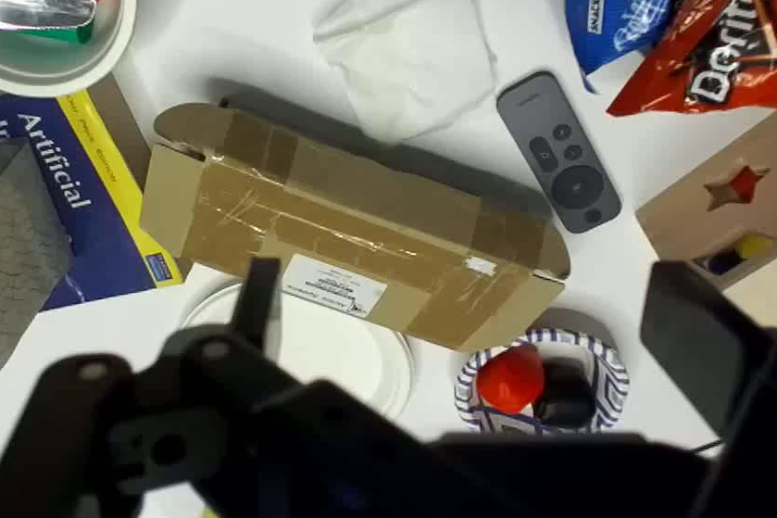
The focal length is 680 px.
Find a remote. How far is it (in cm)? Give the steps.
Position in the image: (558, 148)
Edges: (531, 168), (588, 137)
Span in pixels = sqrt((588 - 531)**2 + (168 - 137)**2) = 65 px
Actual span ~ 4.6 cm
Depth = focal length * actual span / span in pixels = 680 * 4.6 / 65 = 48.1 cm
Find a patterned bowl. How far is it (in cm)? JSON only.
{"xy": [611, 362], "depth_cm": 58.0}
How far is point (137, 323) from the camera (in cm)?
63.7
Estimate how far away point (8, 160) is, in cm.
47.5
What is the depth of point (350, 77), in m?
0.49
